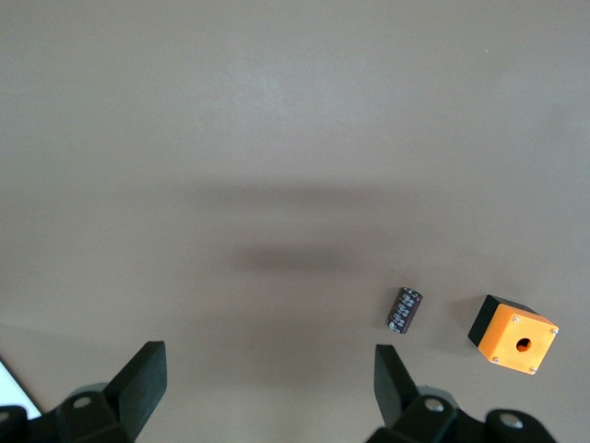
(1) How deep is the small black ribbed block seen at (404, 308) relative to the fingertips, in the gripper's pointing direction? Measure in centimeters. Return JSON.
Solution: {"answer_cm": 33.5}
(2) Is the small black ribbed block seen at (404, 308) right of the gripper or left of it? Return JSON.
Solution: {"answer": "right"}
